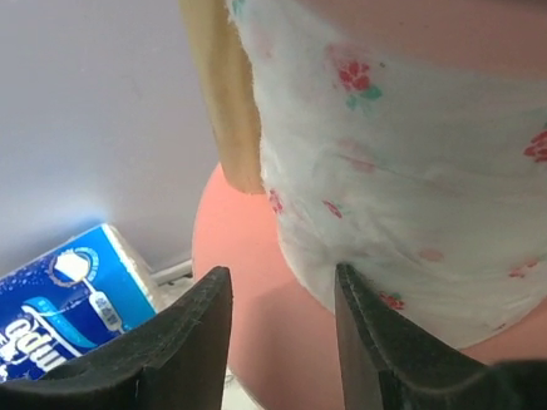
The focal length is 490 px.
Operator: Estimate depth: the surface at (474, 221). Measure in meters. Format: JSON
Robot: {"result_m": 0.10}
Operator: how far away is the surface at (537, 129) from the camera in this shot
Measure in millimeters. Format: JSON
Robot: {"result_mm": 75}
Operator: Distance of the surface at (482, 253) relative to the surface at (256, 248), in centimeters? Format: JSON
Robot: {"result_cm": 9}
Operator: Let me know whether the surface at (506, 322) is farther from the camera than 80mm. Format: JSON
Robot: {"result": true}
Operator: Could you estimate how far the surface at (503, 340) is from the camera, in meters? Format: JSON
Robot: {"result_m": 0.16}
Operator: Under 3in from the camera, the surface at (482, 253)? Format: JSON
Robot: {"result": false}
